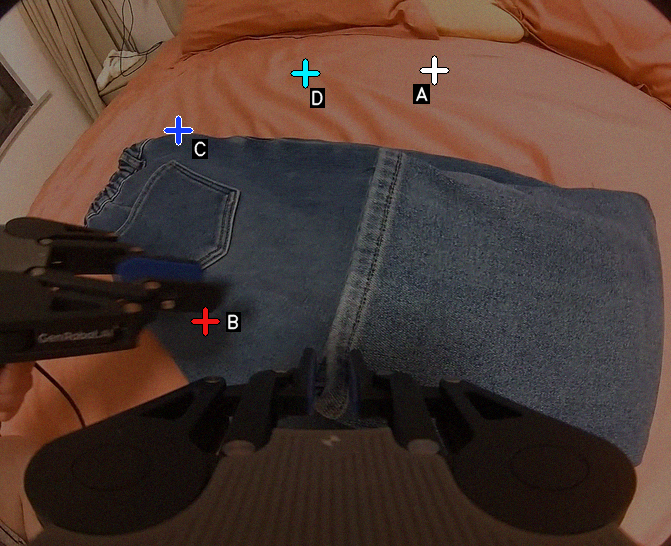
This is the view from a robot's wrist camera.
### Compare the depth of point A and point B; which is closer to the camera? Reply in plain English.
point B

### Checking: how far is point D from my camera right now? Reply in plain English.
382 millimetres.

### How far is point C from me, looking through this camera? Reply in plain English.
Around 397 millimetres.

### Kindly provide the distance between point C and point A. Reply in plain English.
About 378 millimetres, straight-line.

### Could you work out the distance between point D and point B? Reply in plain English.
Somewhere around 372 millimetres.

